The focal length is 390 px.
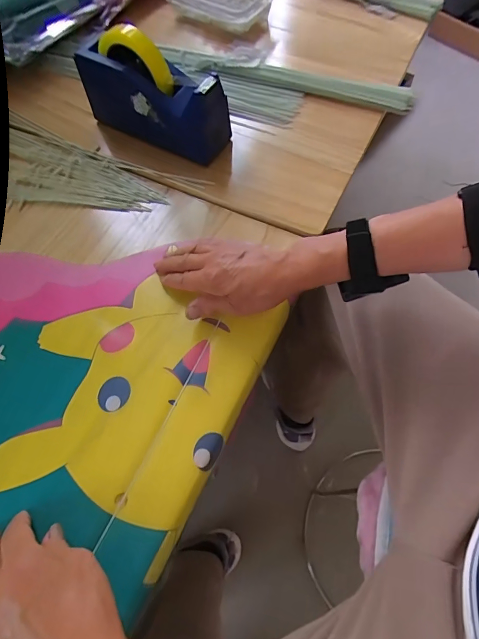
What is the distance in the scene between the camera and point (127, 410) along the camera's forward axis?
40.7 cm

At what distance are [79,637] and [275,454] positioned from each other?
62.5 centimetres

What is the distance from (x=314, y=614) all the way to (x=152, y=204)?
77.7cm

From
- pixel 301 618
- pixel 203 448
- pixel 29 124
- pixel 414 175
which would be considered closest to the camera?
pixel 203 448

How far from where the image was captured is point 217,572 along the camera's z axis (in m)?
0.67

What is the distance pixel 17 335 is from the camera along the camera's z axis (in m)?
0.45

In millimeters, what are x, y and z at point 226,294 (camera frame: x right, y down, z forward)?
(-13, -26, 403)

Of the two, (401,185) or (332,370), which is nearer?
(332,370)

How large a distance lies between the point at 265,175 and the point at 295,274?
8.80 inches

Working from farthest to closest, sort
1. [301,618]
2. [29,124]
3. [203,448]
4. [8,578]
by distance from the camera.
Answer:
[301,618]
[29,124]
[203,448]
[8,578]

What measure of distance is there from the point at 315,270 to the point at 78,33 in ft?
2.12

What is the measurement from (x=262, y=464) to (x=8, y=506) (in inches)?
22.00

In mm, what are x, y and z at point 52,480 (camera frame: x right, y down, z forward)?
(-181, 156, 380)

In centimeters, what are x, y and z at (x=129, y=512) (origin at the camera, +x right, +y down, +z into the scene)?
(-10.2, 17.9, 36.3)

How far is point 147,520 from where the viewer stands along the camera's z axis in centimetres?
36.1

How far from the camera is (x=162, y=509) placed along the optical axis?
1.201 ft

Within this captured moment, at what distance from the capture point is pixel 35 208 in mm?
528

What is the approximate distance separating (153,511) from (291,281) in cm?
25.2

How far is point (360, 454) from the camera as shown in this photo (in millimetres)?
856

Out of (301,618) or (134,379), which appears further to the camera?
(301,618)

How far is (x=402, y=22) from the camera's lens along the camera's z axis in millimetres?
667

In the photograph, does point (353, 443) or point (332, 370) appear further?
point (353, 443)

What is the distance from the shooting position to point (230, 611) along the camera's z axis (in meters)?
0.72
